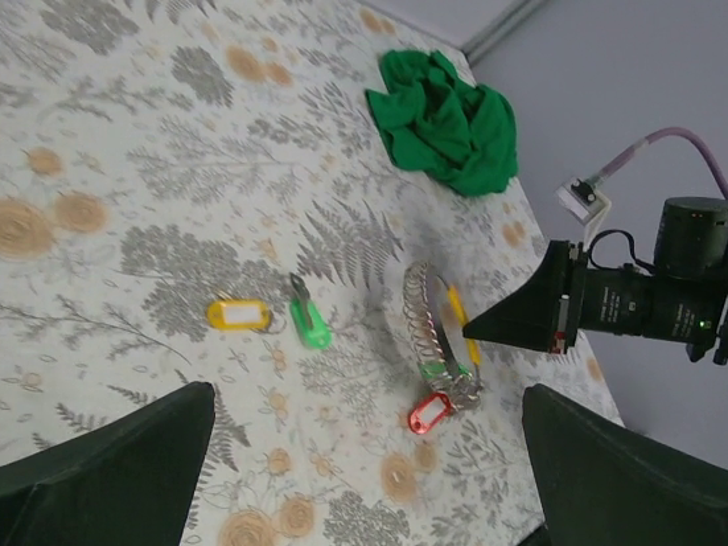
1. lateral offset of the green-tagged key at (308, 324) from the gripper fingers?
5.1 cm to the left
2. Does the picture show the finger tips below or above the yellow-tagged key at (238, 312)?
below
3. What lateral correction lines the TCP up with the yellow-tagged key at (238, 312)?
9.8 cm to the left
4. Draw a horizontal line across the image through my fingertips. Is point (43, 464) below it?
yes
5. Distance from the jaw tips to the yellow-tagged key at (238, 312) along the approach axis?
16.8 cm
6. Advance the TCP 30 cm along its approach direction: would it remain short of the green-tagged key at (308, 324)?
no
